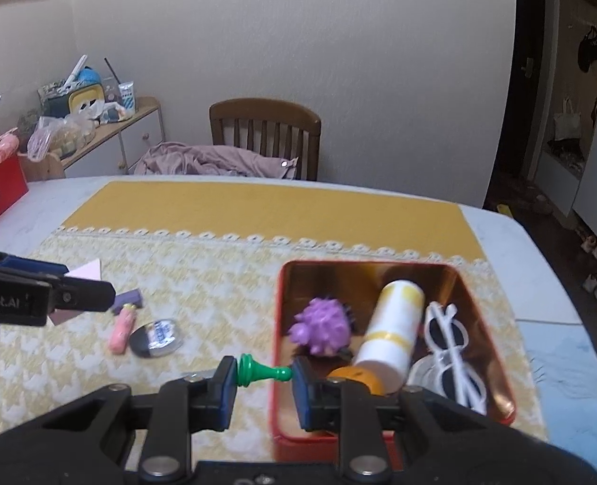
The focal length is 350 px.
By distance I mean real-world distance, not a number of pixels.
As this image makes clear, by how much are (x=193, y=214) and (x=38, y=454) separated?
0.51 meters

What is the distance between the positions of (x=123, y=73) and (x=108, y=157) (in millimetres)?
480

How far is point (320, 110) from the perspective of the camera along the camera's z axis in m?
1.19

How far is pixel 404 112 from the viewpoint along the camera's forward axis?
115.6 centimetres

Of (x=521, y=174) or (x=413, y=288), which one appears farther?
(x=521, y=174)

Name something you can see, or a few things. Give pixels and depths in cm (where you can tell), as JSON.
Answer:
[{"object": "chair", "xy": [267, 135], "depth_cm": 120.4}, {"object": "green pawn", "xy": [262, 371]}, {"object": "pink tube", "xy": [121, 331], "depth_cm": 31.6}, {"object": "purple block", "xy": [130, 300], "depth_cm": 35.4}, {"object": "purple spiky ball", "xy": [321, 326], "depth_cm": 28.7}, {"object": "red tin", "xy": [281, 338]}]

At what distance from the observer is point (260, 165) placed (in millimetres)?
1027

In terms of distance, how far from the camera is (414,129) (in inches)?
46.54

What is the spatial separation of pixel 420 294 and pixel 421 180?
3.509 ft

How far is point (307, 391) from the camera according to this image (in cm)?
9.7

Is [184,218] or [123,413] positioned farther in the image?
[184,218]

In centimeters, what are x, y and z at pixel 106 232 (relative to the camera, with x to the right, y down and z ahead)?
(-29.6, -2.2, 49.0)

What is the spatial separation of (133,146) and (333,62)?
2.361ft

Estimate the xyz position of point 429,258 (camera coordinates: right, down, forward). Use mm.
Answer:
(176, 18, 451)

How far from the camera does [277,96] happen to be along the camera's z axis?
116.8 centimetres

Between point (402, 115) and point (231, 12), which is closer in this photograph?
point (231, 12)

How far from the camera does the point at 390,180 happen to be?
1.30 m

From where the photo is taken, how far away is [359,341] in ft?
1.06
